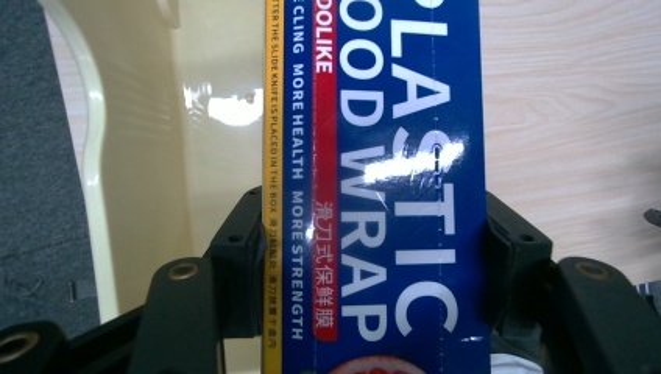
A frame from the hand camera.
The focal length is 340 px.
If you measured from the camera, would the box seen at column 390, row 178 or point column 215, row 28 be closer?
The box seen at column 390, row 178
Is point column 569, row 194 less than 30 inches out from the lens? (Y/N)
Y
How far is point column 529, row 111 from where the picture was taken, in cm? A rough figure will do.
Roughly 40 centimeters
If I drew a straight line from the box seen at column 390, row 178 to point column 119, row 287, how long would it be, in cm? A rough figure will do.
Roughly 19 centimeters
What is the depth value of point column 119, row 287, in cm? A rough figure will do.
Roughly 20 centimeters
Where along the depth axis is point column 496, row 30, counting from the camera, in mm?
Roughly 380 millimeters
